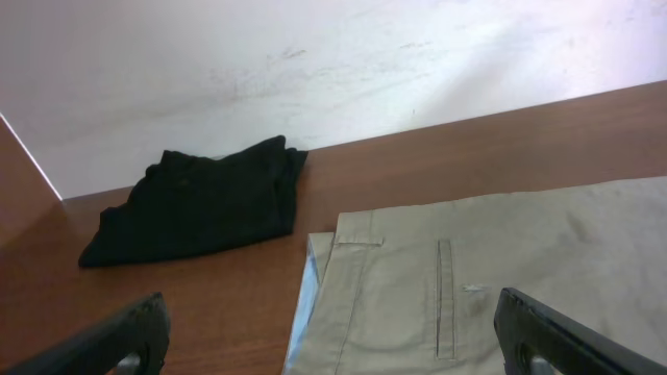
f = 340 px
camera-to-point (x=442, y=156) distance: 52.2 cm.
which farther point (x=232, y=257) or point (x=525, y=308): Point (x=232, y=257).
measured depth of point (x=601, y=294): 27.0 cm.
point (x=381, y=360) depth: 26.1 cm.
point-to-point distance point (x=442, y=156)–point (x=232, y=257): 33.8 cm.
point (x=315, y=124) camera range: 61.6 cm.
